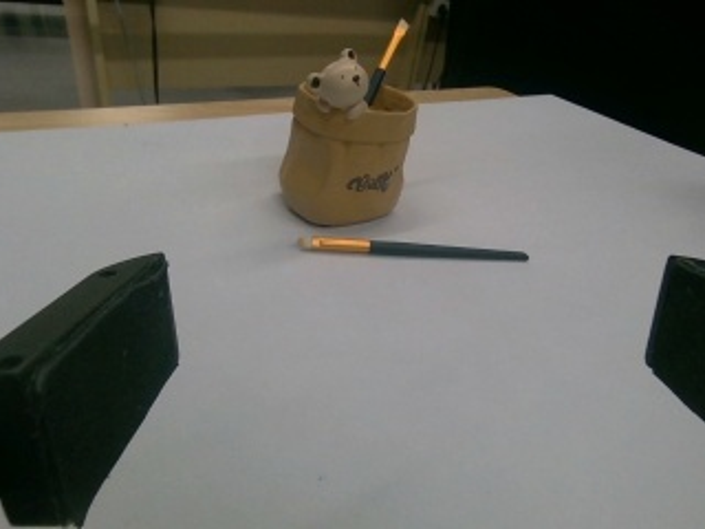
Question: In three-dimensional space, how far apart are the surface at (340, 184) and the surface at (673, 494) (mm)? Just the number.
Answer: 223

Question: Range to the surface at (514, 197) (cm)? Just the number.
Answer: 40

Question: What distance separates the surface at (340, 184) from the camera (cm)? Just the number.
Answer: 29

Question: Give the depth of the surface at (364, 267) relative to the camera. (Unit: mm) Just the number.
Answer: 285

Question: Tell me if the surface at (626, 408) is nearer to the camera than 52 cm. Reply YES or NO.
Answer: YES

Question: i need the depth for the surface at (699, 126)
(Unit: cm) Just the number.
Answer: 103

